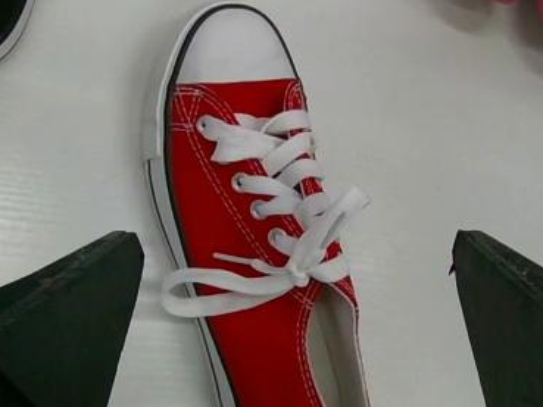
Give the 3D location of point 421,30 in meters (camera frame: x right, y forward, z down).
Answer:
(0.108, 0.404, -0.125)

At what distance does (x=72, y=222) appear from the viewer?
0.289m

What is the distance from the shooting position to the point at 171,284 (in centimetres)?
26.8

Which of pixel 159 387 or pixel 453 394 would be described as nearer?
pixel 159 387

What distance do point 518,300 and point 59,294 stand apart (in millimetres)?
84

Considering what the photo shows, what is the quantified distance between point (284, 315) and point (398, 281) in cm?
11.6

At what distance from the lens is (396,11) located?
0.397 metres

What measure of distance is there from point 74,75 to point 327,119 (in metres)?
0.149

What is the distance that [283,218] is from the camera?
0.889 ft

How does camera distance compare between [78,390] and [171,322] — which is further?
[171,322]

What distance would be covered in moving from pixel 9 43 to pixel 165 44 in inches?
3.18

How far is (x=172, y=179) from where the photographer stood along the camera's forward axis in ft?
0.935

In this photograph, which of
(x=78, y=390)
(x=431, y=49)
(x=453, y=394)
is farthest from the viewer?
(x=431, y=49)

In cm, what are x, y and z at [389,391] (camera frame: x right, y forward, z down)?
(7.2, 35.2, 11.5)

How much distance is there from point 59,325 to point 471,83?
380 mm

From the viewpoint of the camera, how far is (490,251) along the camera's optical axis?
121 millimetres

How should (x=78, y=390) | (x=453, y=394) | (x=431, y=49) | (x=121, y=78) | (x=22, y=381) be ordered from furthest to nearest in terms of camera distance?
(x=431, y=49) > (x=453, y=394) > (x=121, y=78) > (x=78, y=390) > (x=22, y=381)

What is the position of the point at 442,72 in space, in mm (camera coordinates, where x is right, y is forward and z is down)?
(124, 407, -95)

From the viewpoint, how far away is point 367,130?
372 mm

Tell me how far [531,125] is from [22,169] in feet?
1.195

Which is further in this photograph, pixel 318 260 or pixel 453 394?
pixel 453 394

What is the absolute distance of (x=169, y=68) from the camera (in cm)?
28.8

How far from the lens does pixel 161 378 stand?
29.7 cm
